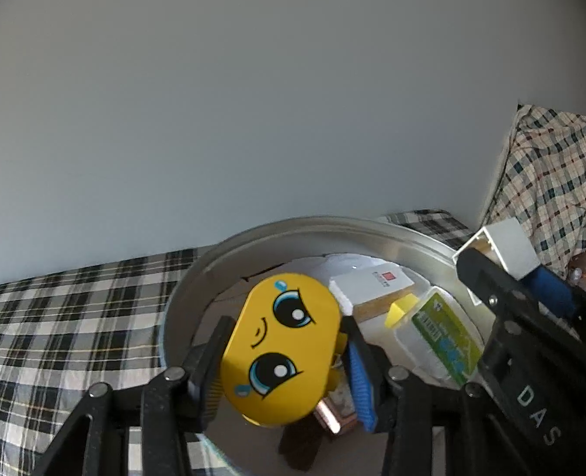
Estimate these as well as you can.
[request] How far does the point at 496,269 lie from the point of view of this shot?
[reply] Approximately 0.09 m.
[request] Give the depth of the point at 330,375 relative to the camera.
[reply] Approximately 0.09 m.
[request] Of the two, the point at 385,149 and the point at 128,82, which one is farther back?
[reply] The point at 385,149.
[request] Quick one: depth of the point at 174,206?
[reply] Approximately 0.30 m.
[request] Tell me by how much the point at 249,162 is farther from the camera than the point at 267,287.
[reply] Approximately 0.21 m.
